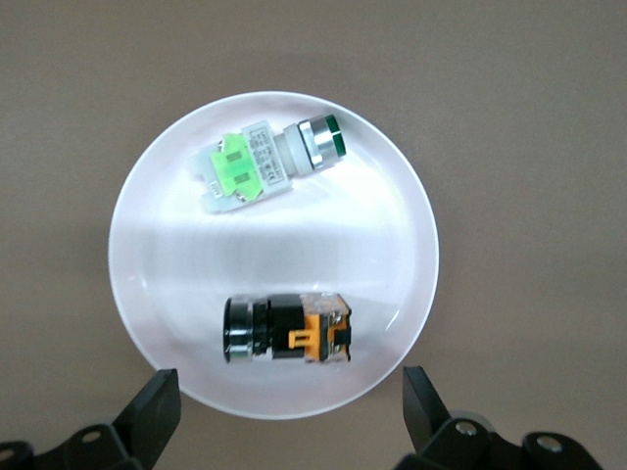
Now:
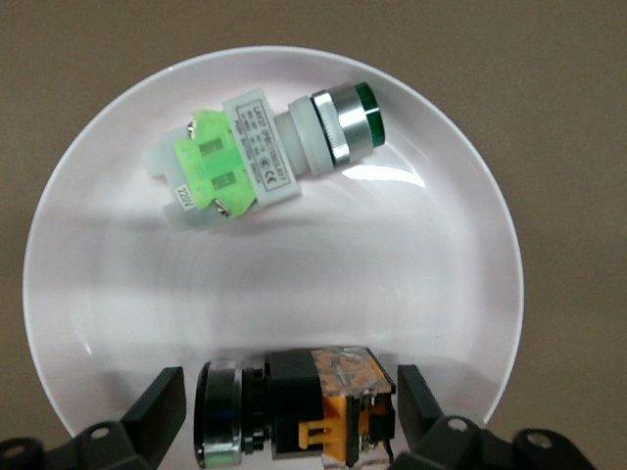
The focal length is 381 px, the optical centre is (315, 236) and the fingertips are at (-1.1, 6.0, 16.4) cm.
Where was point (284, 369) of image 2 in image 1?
[280, 301]
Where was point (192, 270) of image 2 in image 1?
[218, 239]
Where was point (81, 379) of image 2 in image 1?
[144, 312]
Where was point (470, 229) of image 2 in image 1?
[406, 213]
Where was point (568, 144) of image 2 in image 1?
[476, 153]
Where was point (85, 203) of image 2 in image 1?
[148, 193]
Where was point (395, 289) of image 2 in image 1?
[357, 253]
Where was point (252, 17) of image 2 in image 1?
[259, 67]
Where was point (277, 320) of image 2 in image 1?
[276, 274]
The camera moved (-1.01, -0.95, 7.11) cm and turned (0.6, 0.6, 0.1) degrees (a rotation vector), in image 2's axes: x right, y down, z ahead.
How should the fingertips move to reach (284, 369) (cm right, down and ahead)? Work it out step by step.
In image 1: (280, 301)
Lens distortion: small
Corrected for the turn = (280, 301) rotated by (-0.6, -0.6, -0.1) degrees = (276, 305)
Parallax in y = 305 - 369 = -64 px
Pixels from centre = 305 - 236 = 69 px
Depth = (focal length * move down - pixels from centre * move ahead) / parallax = (381 * (-0.95) - 69 * 7.11) / (-64) = (-361.95 - 490.59) / (-64) = -852.54 / (-64) = 13.3 cm
Right of the camera = (x - centre x) * depth / focal length = (284 - 315) * 13.3 / 381 = -1.1 cm
Down from the camera = (y - centre y) * depth / focal length = (369 - 236) * 13.3 / 381 = 4.6 cm
From the fingertips = (right, down, depth) - fingertips = (-1.1, 4.6, 13.3) - (-1.1, 6.0, 16.4) = (0.0, -1.4, -3.1) cm
Between the fingers? maybe
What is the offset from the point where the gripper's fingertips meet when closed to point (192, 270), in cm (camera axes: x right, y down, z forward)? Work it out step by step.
In image 1: (218, 239)
Lens distortion: small
Corrected for the turn = (218, 239) rotated by (-0.6, -0.6, -0.1) degrees = (214, 243)
Parallax in y = 243 - 270 = -27 px
Pixels from centre = 243 - 236 = 7 px
Depth = (focal length * move down - pixels from centre * move ahead) / parallax = (381 * (-0.95) - 7 * 7.11) / (-27) = (-361.95 - 49.77) / (-27) = -411.72 / (-27) = 15.2 cm
Right of the camera = (x - centre x) * depth / focal length = (192 - 315) * 15.2 / 381 = -4.9 cm
Down from the camera = (y - centre y) * depth / focal length = (270 - 236) * 15.2 / 381 = 1.4 cm
From the fingertips = (right, down, depth) - fingertips = (-4.9, 1.4, 15.2) - (-1.1, 6.0, 16.4) = (-3.8, -4.6, -1.2) cm
Between the fingers? no
